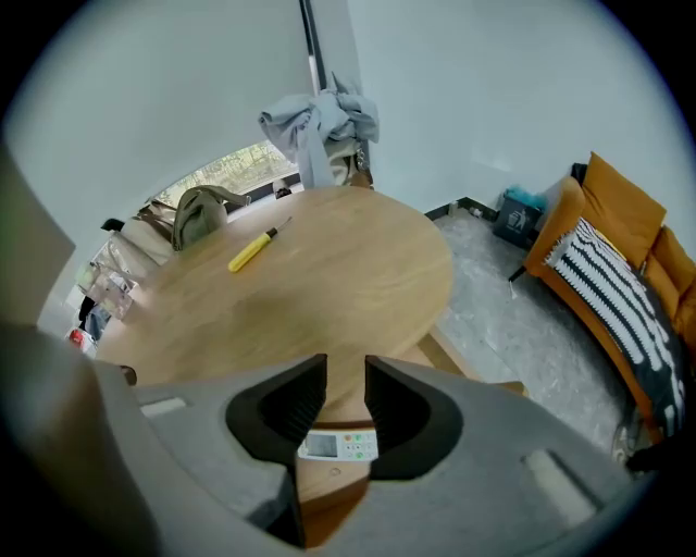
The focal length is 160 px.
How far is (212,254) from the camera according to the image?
12.51 inches

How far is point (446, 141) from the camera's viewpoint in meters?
0.652

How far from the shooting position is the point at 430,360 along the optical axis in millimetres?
214

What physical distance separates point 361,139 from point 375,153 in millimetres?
90

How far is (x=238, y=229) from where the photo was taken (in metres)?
0.370

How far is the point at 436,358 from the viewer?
0.195m

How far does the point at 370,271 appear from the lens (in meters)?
0.215

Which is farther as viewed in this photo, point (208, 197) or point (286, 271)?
point (208, 197)

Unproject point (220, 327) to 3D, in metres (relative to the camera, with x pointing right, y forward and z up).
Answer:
(-0.168, 0.187, -0.074)

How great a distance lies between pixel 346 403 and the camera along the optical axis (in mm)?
199

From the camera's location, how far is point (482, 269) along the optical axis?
0.718 meters

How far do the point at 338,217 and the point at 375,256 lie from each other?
137mm

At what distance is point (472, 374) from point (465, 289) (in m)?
0.653

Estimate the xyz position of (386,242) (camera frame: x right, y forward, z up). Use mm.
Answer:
(67, 249, 49)

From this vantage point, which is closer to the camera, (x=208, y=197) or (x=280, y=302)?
(x=280, y=302)

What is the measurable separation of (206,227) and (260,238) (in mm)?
271

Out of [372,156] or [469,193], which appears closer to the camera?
[372,156]

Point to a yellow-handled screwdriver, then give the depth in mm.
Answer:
(252, 252), 273 mm

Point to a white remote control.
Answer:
[335,444]

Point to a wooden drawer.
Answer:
(326,496)
